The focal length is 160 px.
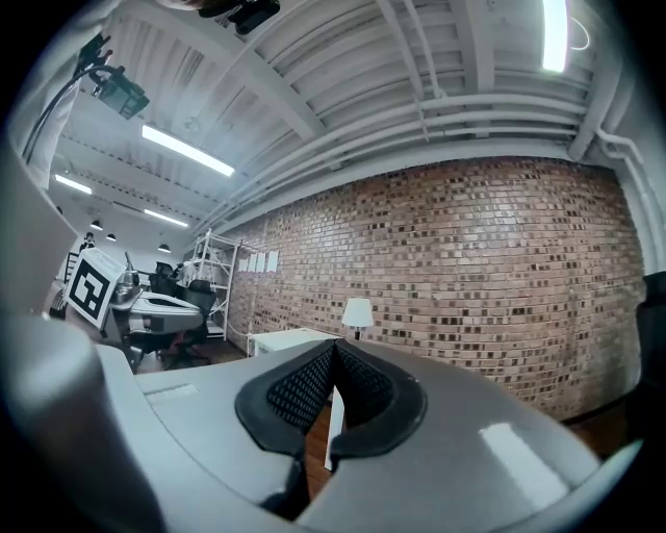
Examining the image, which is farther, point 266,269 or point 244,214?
point 244,214

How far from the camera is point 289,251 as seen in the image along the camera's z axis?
1.953m

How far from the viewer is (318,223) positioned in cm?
179.4

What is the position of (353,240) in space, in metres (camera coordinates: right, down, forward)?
(0.181, -0.206, 1.502)

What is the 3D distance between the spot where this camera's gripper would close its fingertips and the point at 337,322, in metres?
1.386

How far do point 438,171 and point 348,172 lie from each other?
1.011 metres

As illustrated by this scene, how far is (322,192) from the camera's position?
1.899 m

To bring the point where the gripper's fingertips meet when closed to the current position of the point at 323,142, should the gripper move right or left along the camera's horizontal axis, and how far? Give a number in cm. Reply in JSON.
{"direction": "left", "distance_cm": 10.9}

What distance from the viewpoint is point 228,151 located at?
1.839 meters

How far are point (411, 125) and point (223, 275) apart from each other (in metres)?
3.849

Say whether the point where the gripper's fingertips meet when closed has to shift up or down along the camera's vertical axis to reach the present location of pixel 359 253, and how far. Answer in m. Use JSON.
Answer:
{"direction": "up", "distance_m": 0.134}

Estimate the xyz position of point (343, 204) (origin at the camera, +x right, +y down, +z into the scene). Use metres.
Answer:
(0.102, -0.635, 1.666)

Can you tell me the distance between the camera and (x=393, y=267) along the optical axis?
1.244 meters

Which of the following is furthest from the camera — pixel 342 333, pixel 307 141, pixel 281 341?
pixel 307 141

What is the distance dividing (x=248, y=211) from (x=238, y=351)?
2.656 metres

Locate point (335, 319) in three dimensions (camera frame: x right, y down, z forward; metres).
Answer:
(0.009, 0.532, 1.415)

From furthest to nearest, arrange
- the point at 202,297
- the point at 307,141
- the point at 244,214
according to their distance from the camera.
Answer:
the point at 244,214
the point at 202,297
the point at 307,141

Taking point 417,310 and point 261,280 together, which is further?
point 261,280

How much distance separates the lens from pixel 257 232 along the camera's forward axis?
8.288 feet

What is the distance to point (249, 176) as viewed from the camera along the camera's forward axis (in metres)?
2.461

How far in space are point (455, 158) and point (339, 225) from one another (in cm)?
134.8

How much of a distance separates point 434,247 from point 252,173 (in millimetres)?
2972

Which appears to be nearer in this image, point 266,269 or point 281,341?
point 281,341

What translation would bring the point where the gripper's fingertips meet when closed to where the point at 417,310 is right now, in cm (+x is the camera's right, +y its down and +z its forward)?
(63.2, 31.2, 96.5)

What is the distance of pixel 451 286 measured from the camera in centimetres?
98.4

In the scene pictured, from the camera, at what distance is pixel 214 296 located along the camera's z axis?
1.816 metres

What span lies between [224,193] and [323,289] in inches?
129.12
